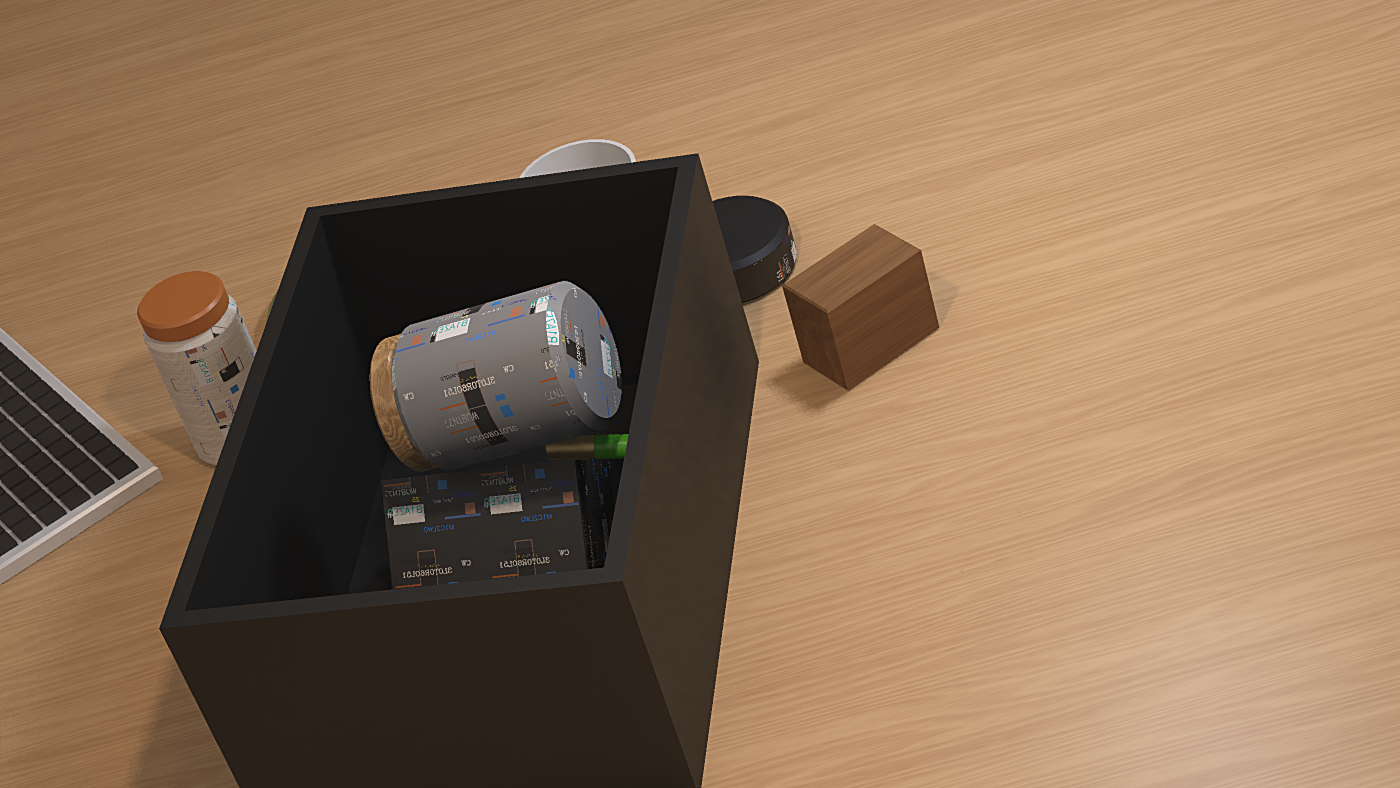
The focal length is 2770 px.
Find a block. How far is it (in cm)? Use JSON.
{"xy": [861, 306], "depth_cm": 175.5}
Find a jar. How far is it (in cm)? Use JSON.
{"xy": [198, 353], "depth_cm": 180.8}
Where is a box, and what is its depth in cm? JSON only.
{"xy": [498, 522], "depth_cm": 164.2}
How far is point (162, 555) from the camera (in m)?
1.819
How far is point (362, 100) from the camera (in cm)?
220.3
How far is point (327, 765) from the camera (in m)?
1.553
